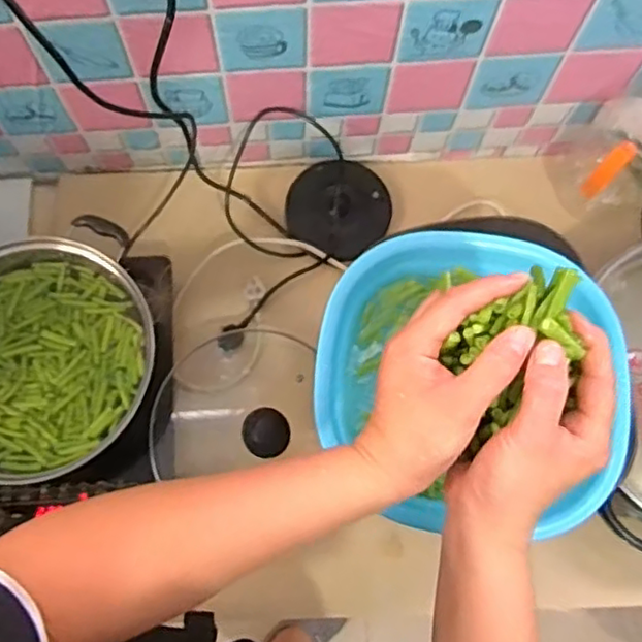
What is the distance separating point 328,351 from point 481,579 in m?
0.223

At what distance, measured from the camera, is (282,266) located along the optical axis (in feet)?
2.993

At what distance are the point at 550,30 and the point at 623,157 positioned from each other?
0.188m

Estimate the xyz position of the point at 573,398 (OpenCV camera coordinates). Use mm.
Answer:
(145, 44, 399)

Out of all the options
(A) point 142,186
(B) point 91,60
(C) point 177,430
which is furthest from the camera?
(A) point 142,186

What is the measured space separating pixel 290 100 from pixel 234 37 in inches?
5.43

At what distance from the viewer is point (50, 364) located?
0.766 m

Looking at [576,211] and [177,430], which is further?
[576,211]

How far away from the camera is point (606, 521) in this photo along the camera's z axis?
80.5cm

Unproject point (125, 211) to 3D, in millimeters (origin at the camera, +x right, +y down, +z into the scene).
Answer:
(-300, -168, 971)

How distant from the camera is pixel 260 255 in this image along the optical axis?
0.896 metres

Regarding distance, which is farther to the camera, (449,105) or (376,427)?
(449,105)

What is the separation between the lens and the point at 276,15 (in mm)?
675

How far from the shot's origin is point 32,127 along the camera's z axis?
82.0 cm

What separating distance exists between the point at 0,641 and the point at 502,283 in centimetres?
32.5

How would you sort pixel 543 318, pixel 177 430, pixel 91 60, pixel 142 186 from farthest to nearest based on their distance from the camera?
pixel 142 186 → pixel 177 430 → pixel 91 60 → pixel 543 318

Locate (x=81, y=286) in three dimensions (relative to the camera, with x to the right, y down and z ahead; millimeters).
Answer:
(-301, -44, 795)

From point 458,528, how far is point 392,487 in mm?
48

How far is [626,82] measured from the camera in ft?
2.755

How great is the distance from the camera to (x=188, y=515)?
14.94 inches

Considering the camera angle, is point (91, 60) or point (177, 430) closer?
point (91, 60)

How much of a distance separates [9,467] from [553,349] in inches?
24.05

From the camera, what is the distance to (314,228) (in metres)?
0.947
